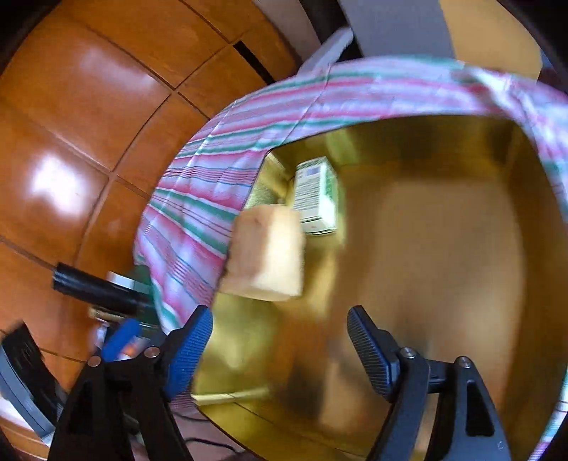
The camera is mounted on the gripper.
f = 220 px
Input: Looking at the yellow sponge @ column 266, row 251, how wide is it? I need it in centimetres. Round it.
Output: Side to side, the width of the yellow sponge @ column 266, row 251 is about 7 centimetres.
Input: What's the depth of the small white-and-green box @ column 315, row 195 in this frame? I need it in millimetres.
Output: The range from the camera to the small white-and-green box @ column 315, row 195 is 193 millimetres.
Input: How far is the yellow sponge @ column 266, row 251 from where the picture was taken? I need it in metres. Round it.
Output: From the lens, the yellow sponge @ column 266, row 251 is about 0.16 metres away.
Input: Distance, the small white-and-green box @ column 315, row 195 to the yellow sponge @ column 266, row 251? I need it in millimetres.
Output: Taking depth into account, the small white-and-green box @ column 315, row 195 and the yellow sponge @ column 266, row 251 are 73 millimetres apart.
